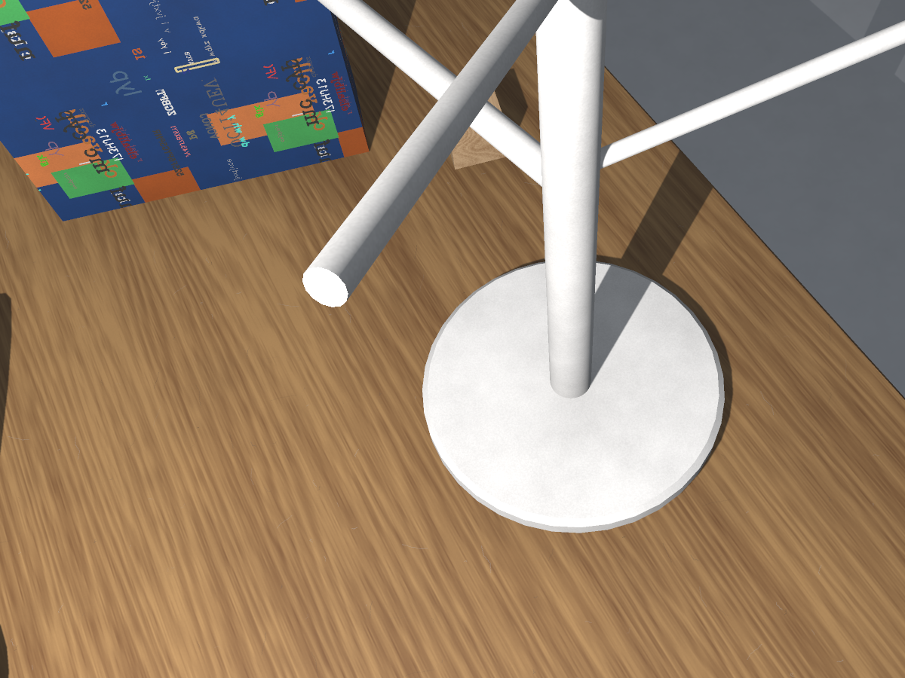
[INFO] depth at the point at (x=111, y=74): 47.5 cm
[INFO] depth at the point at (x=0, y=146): 59.7 cm
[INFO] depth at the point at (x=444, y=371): 46.5 cm
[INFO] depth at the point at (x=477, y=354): 46.8 cm
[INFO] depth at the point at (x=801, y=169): 157.2 cm
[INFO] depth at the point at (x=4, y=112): 48.2 cm
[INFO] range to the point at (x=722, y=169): 159.0 cm
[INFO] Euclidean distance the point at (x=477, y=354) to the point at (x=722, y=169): 124.4 cm
